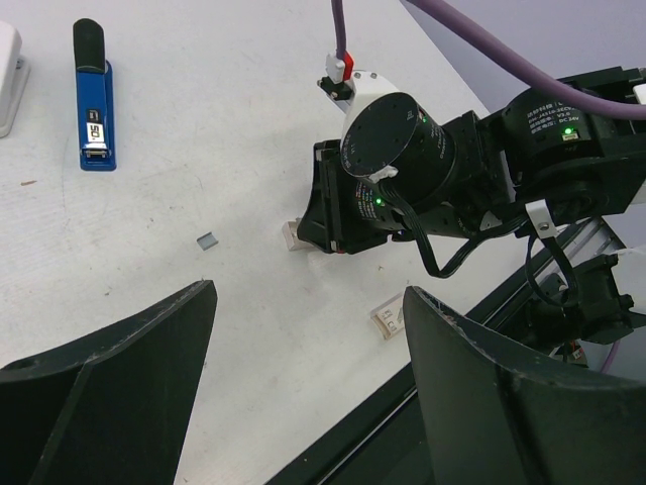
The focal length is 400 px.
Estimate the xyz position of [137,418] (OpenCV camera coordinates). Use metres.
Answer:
(-0.042, 0.039, 0.090)

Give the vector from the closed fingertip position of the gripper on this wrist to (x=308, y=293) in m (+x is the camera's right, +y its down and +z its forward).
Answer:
(-0.009, 0.033, 0.281)

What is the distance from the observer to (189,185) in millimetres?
430

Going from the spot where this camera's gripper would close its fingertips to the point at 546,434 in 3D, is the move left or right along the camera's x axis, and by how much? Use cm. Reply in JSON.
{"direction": "right", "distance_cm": 3.6}

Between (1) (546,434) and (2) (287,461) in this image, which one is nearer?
(1) (546,434)

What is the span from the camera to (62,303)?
1.105 feet

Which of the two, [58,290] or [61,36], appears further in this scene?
[61,36]

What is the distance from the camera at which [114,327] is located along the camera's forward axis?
0.098m

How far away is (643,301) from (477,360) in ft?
1.386

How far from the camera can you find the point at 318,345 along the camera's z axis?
0.410m

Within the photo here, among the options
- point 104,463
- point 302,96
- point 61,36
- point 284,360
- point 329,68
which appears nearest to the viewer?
point 104,463

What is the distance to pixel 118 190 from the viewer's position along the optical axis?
1.305 ft

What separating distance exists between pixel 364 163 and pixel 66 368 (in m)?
0.188

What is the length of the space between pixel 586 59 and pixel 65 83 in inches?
28.96

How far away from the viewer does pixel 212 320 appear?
0.493 feet

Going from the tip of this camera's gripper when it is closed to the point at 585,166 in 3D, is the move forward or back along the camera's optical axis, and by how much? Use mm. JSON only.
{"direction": "forward", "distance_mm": 57}

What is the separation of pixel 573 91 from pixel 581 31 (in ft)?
1.904

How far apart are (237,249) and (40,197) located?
0.188m

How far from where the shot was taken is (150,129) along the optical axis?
44.1 cm

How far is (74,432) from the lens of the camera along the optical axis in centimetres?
6.8

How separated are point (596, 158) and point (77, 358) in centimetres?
24.0

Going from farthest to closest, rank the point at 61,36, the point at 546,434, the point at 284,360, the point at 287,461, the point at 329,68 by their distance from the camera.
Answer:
the point at 61,36 → the point at 284,360 → the point at 287,461 → the point at 329,68 → the point at 546,434

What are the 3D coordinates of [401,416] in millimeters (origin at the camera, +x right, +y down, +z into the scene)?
(84, 177, 412)

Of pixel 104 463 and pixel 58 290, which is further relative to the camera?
pixel 58 290

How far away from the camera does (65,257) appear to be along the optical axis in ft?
1.157

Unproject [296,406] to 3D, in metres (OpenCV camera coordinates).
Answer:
(-0.023, 0.151, 0.375)

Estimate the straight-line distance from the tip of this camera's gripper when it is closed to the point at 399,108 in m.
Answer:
0.130
